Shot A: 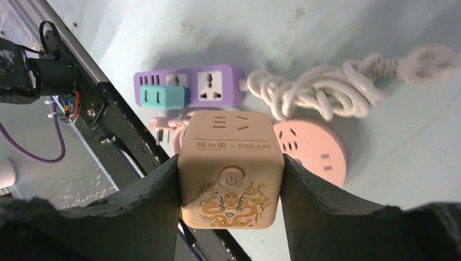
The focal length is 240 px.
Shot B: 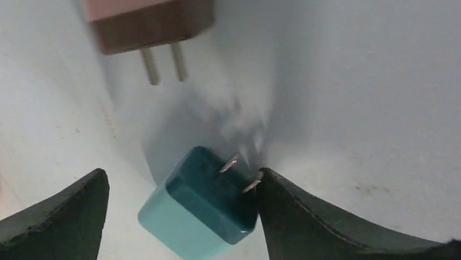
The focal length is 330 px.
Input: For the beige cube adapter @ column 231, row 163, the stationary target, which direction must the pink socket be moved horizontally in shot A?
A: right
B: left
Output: B
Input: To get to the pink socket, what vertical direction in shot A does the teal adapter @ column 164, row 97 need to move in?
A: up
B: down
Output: B
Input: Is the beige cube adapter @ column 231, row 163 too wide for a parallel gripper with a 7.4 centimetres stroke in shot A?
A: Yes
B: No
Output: B
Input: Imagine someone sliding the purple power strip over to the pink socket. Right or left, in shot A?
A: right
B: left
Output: A
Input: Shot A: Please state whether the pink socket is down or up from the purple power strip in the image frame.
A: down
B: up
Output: A
